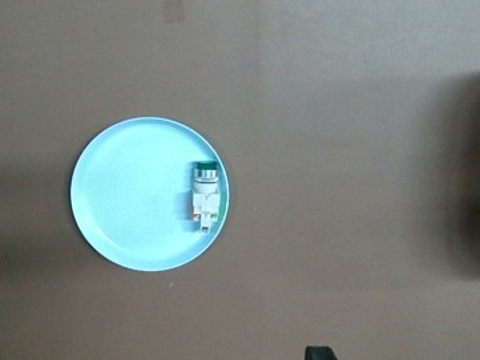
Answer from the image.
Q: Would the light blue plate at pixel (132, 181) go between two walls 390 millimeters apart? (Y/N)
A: Y.
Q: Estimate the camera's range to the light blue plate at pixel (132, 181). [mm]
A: 613 millimeters.
